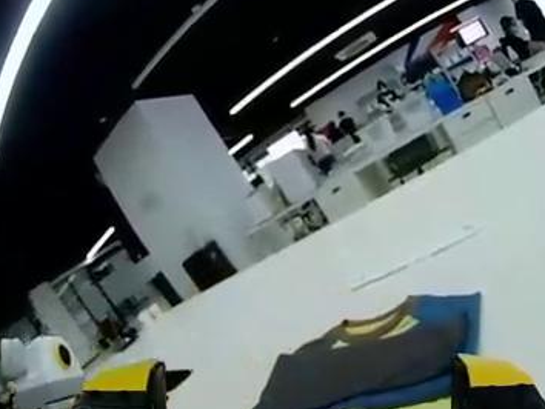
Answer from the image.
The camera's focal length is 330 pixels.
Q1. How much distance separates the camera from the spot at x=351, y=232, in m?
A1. I'd estimate 0.963 m.

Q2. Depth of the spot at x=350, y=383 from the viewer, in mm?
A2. Maybe 348 mm.

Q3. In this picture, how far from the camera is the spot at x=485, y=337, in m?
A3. Somewhere near 0.274 m.

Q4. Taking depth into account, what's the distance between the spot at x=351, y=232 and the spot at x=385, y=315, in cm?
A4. It comes to 53.0 cm.

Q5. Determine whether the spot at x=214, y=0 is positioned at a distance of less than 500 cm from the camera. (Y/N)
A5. Y.

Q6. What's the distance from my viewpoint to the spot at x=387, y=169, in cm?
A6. Its depth is about 337.6 cm.

